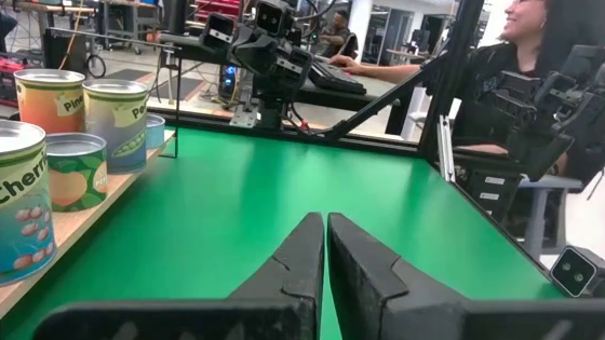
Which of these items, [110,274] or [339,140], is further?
[339,140]

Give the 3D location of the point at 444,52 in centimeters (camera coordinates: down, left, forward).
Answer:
(-24.2, -29.2, 72.2)

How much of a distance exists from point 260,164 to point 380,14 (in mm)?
3807

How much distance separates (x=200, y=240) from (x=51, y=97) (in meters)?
0.222

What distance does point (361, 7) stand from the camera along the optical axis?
3.834m

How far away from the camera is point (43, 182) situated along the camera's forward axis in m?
0.239

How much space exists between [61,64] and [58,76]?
436.1cm

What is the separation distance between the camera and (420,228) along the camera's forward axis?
0.500 m

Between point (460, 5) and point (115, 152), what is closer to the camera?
point (115, 152)

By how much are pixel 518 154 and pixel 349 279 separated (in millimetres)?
895

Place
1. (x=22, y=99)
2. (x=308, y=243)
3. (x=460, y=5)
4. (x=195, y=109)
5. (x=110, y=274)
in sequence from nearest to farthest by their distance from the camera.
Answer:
(x=308, y=243)
(x=110, y=274)
(x=22, y=99)
(x=460, y=5)
(x=195, y=109)

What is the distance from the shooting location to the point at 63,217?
1.012 feet

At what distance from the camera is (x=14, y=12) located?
3928 mm

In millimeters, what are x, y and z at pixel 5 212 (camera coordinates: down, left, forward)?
(27, 188, 214)

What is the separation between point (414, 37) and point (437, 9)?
0.363 metres

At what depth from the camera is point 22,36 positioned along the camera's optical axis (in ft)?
13.326

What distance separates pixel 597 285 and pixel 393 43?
396.7 cm

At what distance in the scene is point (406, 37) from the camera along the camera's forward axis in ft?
12.880

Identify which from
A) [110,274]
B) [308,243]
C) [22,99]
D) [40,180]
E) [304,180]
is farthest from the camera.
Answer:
[304,180]

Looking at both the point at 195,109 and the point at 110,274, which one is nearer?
the point at 110,274

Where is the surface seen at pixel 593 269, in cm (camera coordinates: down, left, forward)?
(10.7, -31.2, 38.0)

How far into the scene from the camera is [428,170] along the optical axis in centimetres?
73.6

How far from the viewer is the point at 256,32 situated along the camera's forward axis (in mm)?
543
